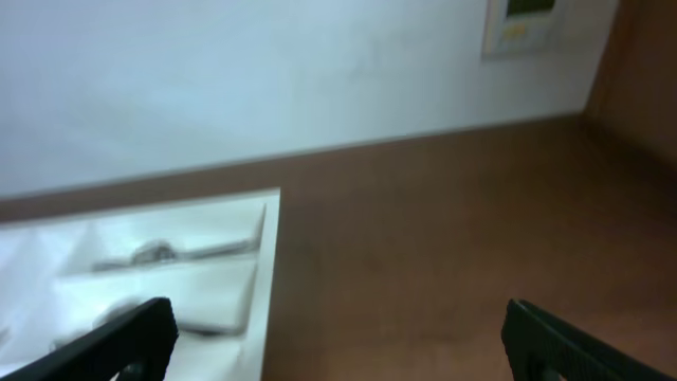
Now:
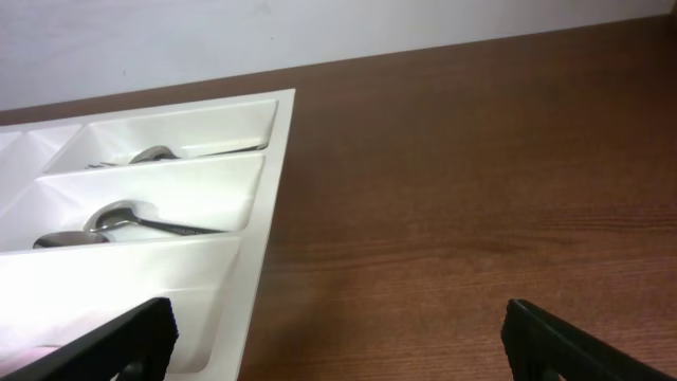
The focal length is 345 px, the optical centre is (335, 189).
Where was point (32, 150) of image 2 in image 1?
[40, 250]
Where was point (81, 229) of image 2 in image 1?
[89, 327]
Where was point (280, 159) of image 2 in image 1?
[271, 263]
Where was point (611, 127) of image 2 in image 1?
[540, 217]
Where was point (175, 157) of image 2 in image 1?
[173, 253]
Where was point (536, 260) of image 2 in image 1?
[481, 346]
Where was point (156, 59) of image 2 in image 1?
[150, 150]
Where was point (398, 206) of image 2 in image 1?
[370, 298]
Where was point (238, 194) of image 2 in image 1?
[233, 289]
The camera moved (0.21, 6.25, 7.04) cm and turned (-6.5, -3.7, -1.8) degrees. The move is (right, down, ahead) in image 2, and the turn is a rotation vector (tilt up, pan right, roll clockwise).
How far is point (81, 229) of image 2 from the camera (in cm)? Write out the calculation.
Match in image 1: (89, 327)
Lens distortion: small
Without the rotation = (89, 327) rotated by (6.5, 3.7, 1.8) degrees = (126, 272)
Parallax in x = 126 - 81 = 45 px
Pixels from centre = 126 - 335 = -209 px
Depth = (focal length · move right - pixels from centre · move ahead) / parallax = (345 · 0.21 - (-209) · 7.04) / 45 = (72.45 - (-1471.36)) / 45 = 1543.81 / 45 = 34.3 cm
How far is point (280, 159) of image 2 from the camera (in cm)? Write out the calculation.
Match in image 1: (271, 263)
Lens distortion: small
Without the rotation = (271, 263) rotated by (6.5, 3.7, 1.8) degrees = (293, 221)
Parallax in y = 221 - 159 = 62 px
Pixels from centre = 221 - 189 = 32 px
Depth = (focal length · move down - pixels from centre · move ahead) / parallax = (345 · 6.25 - 32 · 7.04) / 62 = (2156.25 - 225.28) / 62 = 1930.97 / 62 = 31.1 cm
